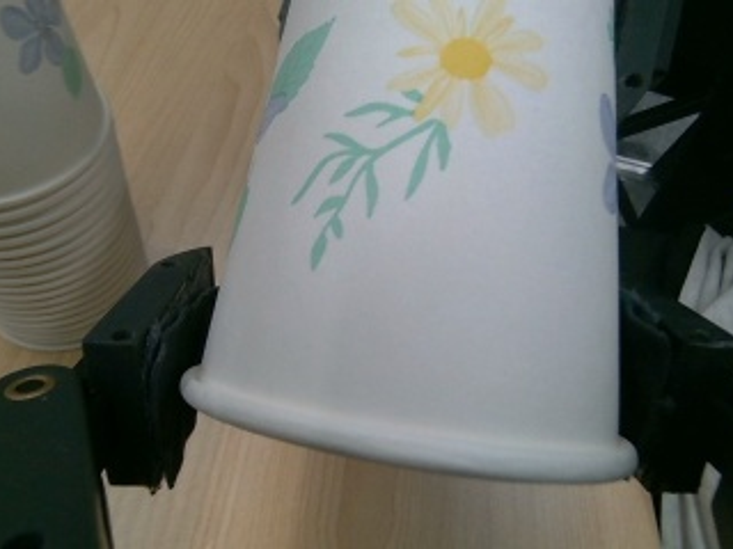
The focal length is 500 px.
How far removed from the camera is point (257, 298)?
69mm

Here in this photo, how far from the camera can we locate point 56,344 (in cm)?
20.1

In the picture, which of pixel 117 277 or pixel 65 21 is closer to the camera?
pixel 65 21

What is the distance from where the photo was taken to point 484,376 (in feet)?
0.206

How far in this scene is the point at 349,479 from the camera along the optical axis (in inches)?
8.00

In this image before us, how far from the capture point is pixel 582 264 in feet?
0.223

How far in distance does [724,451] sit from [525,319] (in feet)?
0.112

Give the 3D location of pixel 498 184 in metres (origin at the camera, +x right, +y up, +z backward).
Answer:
(0.017, 0.011, -0.065)

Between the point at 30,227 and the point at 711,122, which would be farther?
the point at 711,122

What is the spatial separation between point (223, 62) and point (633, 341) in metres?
0.331

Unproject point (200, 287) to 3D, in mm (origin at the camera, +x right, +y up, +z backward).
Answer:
(-31, -2, -89)

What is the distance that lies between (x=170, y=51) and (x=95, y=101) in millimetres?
216

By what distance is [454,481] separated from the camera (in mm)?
212

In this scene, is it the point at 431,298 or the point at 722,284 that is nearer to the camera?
the point at 431,298

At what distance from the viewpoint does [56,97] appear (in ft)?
0.422

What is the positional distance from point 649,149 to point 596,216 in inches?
62.54

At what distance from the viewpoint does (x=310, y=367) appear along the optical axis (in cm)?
6.4
